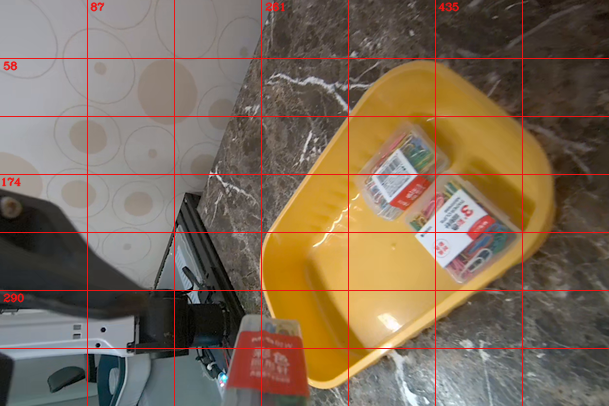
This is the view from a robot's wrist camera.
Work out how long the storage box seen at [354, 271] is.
roughly 247 mm
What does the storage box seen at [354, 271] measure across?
roughly 165 mm
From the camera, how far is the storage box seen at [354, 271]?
roughly 336 mm
